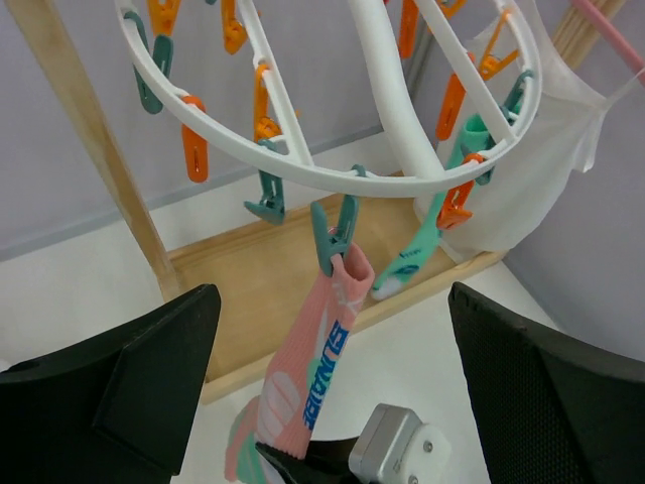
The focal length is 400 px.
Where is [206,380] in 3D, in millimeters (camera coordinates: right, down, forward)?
(-179, 203, 576)

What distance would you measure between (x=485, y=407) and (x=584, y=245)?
0.625 m

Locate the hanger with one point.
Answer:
(303,172)

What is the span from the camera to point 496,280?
726mm

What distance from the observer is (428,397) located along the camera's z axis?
603mm

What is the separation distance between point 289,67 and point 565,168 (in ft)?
1.491

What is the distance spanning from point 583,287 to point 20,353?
2.906 ft

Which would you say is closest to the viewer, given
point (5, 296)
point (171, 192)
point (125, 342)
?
point (125, 342)

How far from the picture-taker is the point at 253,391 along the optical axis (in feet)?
1.903

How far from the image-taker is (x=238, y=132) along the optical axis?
28.67 inches

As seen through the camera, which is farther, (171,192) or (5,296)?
(171,192)

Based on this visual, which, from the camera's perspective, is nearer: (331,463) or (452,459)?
(331,463)

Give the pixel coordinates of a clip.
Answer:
(325,242)

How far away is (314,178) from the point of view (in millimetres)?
195

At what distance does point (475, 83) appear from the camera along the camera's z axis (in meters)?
0.269

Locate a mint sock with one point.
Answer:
(417, 253)

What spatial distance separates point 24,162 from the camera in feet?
1.852

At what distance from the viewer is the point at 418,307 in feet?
2.236

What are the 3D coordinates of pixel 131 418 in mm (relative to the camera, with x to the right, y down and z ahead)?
(-45, 40, 89)

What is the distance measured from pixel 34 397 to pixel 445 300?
68.6cm
